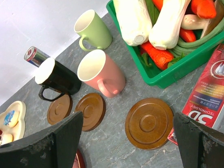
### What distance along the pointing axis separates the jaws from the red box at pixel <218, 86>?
93 mm

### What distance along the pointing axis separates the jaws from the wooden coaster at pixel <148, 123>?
87 mm

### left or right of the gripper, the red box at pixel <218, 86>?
right

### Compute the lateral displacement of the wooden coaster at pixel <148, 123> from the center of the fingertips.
43 mm to the right

